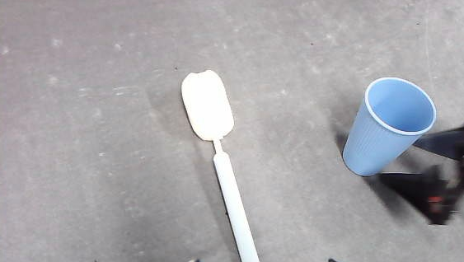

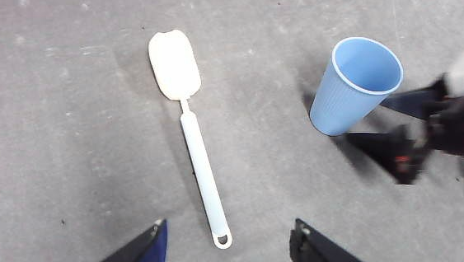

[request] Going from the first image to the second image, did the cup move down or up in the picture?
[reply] up
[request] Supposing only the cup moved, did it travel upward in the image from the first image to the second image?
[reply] yes
